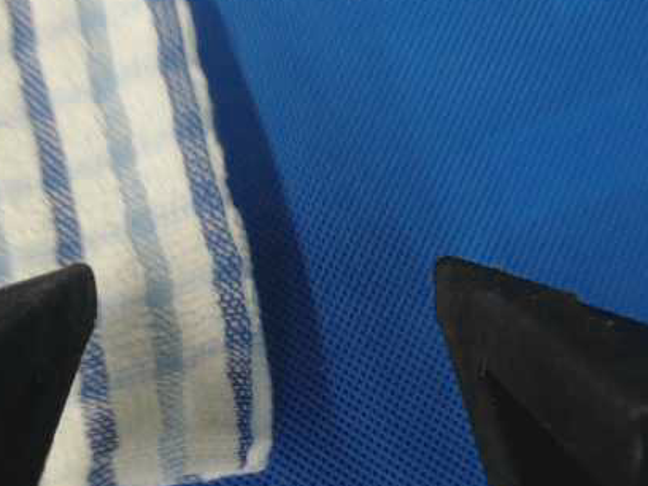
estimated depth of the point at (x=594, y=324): 11.5 centimetres
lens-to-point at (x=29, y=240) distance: 17.7 centimetres
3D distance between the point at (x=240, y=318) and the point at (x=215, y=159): 2.8 centimetres
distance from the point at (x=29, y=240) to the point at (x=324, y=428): 6.0 centimetres
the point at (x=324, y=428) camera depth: 17.5 centimetres
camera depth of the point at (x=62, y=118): 18.2 centimetres
